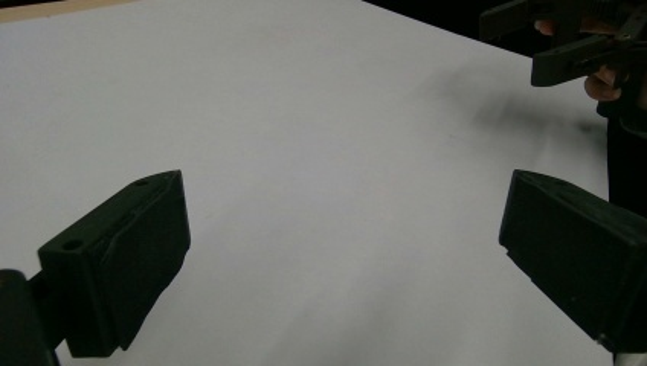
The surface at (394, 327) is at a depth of 15.1 centimeters.
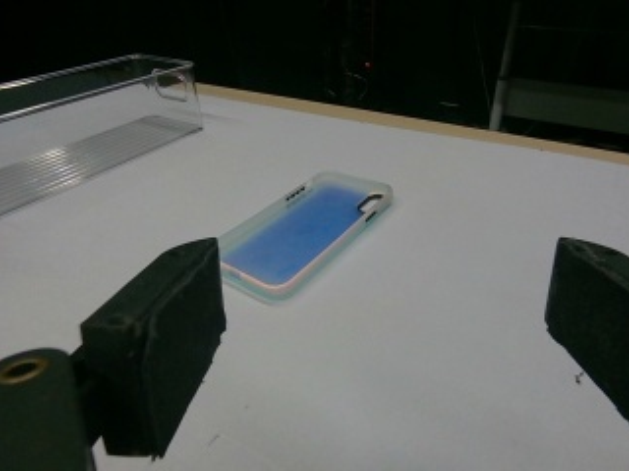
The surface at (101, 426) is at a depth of 6.6 centimeters.
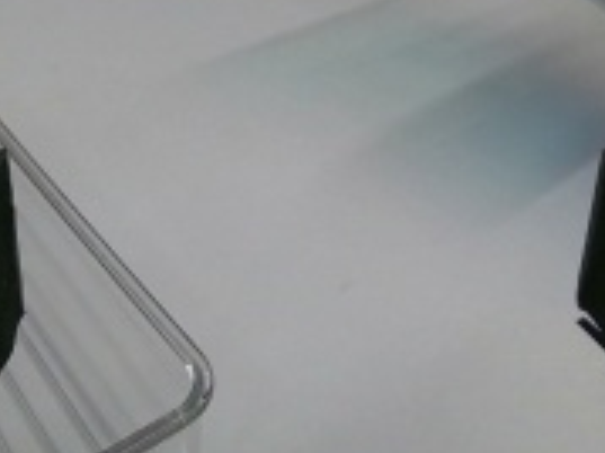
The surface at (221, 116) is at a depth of 32.9 centimeters.
